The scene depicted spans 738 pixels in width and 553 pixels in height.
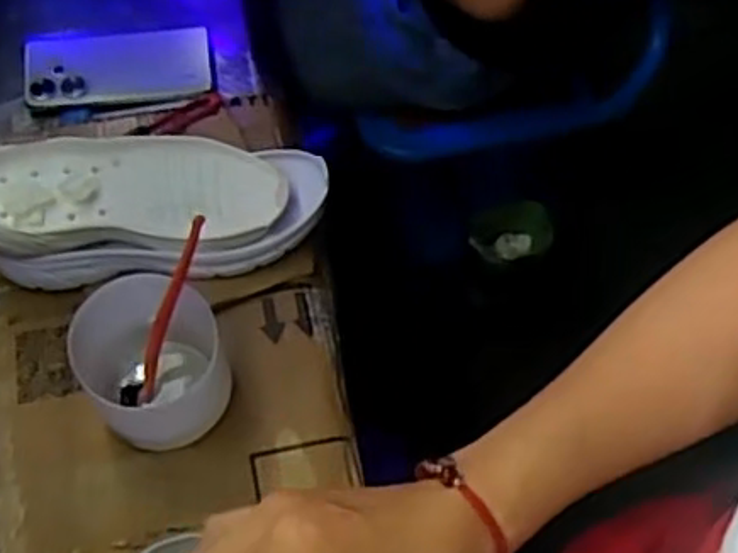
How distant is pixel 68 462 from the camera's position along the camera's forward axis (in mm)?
663

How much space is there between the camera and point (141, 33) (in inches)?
33.97

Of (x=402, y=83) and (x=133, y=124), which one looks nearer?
(x=133, y=124)

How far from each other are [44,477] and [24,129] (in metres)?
0.313

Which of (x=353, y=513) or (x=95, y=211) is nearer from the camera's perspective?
(x=353, y=513)

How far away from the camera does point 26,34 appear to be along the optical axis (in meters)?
0.876

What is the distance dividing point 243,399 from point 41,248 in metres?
0.177

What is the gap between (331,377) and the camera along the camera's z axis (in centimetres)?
70.2

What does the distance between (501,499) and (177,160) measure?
1.430 ft

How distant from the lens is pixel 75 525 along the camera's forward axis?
0.638 m

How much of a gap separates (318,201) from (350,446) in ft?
0.601

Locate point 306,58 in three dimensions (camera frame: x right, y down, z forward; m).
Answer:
(-0.069, -0.241, 1.066)

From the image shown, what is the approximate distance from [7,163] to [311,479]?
0.312 meters

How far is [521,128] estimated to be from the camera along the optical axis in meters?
1.101

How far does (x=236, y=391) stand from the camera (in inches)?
26.80

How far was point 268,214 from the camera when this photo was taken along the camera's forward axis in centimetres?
71.9

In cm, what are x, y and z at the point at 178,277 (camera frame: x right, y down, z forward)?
(-12.5, 0.1, 63.2)

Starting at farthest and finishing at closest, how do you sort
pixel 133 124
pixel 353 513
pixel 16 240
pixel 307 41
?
pixel 307 41 → pixel 133 124 → pixel 16 240 → pixel 353 513

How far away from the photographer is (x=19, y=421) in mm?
678

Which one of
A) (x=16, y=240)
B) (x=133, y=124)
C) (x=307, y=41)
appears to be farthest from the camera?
(x=307, y=41)

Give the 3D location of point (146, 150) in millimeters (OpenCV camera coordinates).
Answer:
(-166, -94, 717)

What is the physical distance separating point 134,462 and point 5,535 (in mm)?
95
